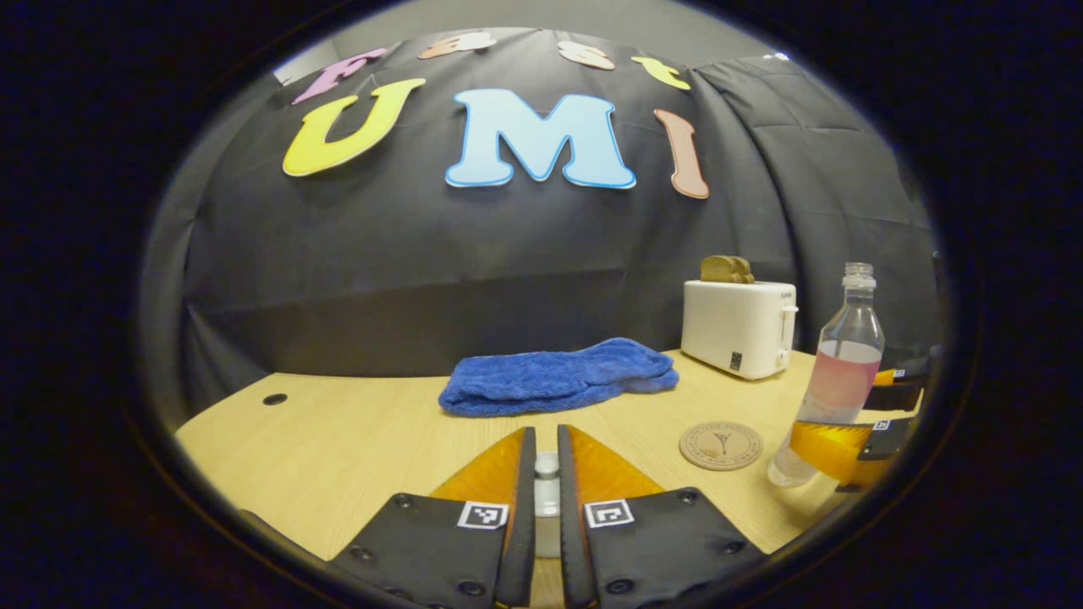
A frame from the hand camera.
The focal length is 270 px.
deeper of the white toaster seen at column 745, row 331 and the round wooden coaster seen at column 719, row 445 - The white toaster.
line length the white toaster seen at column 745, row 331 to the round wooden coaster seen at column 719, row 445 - 8.8 in.
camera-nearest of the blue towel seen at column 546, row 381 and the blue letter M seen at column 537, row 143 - The blue towel.
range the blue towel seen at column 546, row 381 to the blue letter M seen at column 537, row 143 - 19.4 in.
